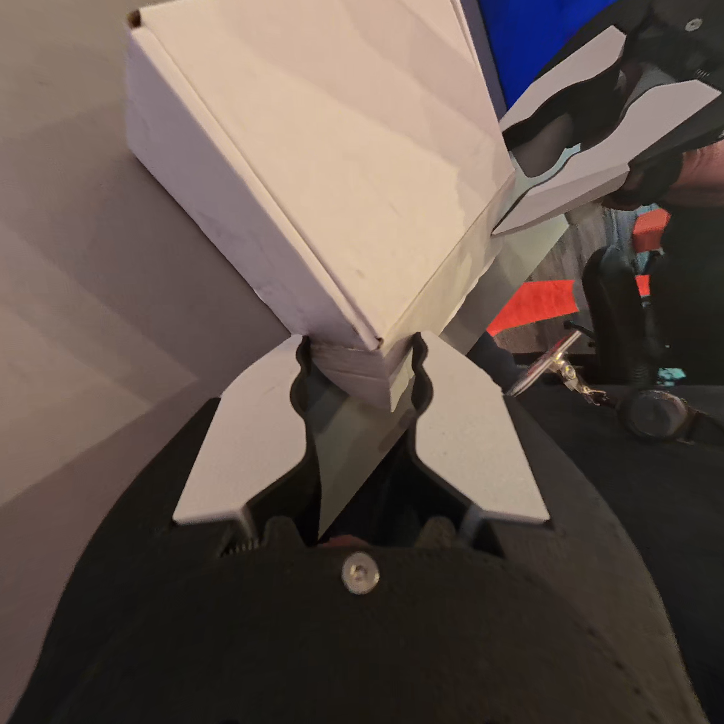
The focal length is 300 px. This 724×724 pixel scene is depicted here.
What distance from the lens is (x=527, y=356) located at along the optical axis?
0.69m

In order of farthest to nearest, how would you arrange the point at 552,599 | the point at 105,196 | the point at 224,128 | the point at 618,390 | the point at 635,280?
the point at 635,280 > the point at 618,390 > the point at 105,196 > the point at 224,128 > the point at 552,599

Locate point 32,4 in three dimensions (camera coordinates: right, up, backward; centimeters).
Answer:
(-10.5, 11.4, -9.7)

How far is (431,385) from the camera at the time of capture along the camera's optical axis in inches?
3.74

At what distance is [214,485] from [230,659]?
3.2 cm

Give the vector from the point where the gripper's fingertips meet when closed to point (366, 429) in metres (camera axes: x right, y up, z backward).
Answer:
(0.003, -0.051, -0.041)

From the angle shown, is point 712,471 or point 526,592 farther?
point 712,471

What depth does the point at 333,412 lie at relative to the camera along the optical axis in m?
0.17

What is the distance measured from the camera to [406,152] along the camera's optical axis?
0.12 m

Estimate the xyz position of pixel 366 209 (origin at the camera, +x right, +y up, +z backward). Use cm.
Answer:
(0.2, 5.3, -10.6)

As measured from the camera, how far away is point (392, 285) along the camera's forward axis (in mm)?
114

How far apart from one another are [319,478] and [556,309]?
1369 millimetres

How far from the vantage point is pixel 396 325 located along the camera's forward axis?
11.4cm

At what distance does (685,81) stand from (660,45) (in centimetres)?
3.2

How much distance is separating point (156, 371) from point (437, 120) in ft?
0.51

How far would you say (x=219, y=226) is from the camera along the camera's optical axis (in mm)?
110

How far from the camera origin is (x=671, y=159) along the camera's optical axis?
15.6 cm

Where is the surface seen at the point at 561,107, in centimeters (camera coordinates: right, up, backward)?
(11.8, 15.0, -17.9)

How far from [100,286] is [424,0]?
17.1cm

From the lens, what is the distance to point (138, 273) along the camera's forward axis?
0.11m

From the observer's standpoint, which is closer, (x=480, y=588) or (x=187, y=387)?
(x=480, y=588)

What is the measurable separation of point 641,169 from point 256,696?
23.4cm

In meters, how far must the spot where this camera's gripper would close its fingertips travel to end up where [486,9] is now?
0.31

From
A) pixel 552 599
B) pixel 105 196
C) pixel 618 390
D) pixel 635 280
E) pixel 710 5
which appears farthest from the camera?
pixel 635 280

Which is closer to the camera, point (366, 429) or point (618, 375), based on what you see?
point (366, 429)

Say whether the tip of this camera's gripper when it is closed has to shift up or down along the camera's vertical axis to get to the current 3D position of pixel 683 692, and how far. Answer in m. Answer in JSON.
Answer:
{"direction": "down", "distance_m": 0.055}

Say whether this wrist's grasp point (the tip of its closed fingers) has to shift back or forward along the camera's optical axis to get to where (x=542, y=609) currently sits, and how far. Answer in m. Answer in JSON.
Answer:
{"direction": "back", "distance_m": 0.098}
